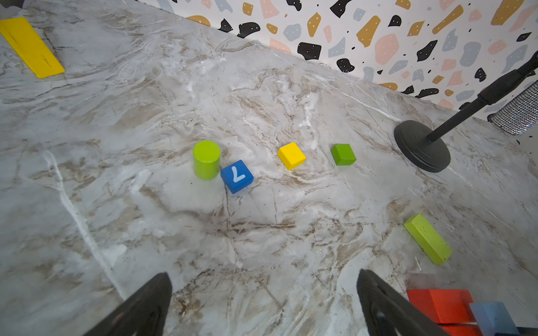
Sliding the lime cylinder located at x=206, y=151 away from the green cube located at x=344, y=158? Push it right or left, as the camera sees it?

Left

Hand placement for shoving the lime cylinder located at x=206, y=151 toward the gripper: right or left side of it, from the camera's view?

Left

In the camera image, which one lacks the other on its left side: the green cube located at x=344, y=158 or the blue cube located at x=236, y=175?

The blue cube

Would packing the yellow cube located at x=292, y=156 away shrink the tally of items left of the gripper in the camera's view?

No

